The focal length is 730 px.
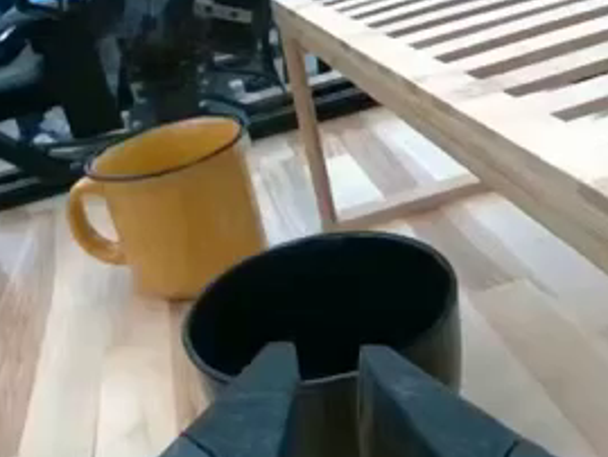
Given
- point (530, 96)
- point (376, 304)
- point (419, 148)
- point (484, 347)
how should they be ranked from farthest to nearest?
point (419, 148) → point (484, 347) → point (376, 304) → point (530, 96)

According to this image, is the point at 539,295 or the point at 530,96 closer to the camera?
the point at 530,96

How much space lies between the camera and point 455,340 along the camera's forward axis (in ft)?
0.913

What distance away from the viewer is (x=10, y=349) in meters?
0.486

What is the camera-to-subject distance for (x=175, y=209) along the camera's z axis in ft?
1.503

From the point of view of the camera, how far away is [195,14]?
0.564 meters

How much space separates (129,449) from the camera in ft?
1.211

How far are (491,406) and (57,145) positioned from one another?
26.41 inches

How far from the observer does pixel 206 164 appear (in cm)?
45.5

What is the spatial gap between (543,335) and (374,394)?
0.323 m

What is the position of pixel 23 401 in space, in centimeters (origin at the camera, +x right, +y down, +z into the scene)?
(-17.0, 10.4, 42.8)

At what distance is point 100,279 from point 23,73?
638 mm

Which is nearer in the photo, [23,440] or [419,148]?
[23,440]

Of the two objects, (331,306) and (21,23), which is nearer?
(331,306)

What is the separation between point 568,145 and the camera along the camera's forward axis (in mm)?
181

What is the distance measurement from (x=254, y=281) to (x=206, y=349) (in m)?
0.044

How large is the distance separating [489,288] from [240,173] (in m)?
0.173

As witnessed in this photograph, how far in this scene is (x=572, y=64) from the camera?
0.231m

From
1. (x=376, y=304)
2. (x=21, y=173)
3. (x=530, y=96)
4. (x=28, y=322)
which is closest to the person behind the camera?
(x=530, y=96)

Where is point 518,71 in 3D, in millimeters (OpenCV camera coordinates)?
(67, -49, 237)

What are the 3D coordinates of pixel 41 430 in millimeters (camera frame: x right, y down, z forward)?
(-147, 113, 397)

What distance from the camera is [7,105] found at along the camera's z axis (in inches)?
41.80

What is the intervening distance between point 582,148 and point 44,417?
13.34 inches
